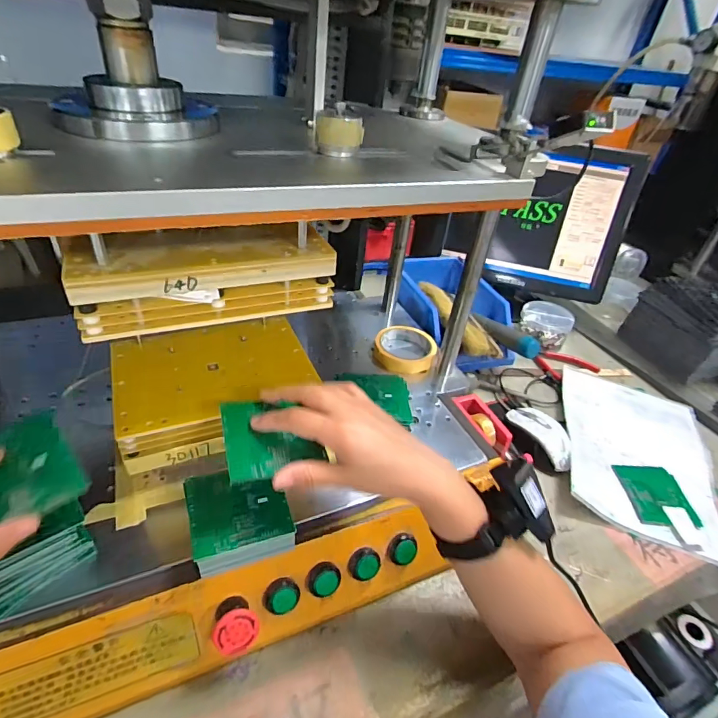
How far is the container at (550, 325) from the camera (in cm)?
87.2
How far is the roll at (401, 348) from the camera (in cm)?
65.4
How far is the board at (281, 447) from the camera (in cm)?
37.8
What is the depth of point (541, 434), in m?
0.62
